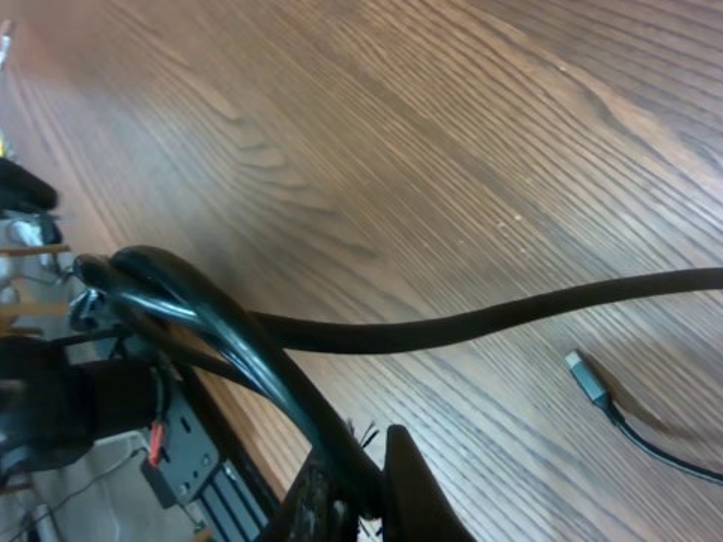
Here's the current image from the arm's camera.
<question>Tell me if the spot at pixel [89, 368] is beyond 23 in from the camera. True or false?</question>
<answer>false</answer>
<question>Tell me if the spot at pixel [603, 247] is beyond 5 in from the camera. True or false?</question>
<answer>true</answer>
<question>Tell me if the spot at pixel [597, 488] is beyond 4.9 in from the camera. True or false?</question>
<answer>true</answer>
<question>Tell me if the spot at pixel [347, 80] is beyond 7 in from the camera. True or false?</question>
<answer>true</answer>
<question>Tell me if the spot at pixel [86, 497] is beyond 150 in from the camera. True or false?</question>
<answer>false</answer>
